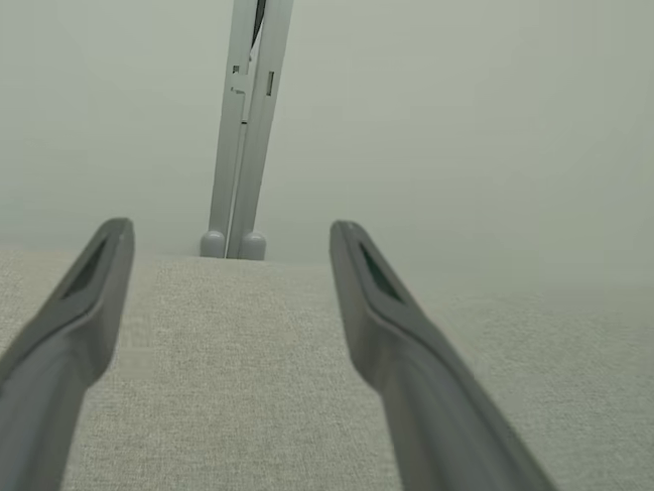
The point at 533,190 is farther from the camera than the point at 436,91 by 0.143 m.
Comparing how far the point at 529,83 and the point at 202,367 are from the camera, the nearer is the point at 202,367.
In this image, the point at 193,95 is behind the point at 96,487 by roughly 0.443 m.
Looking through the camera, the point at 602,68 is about 0.846 m away.
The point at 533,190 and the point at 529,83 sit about 0.189 m from each other.
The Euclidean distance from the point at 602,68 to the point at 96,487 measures 0.909 m.
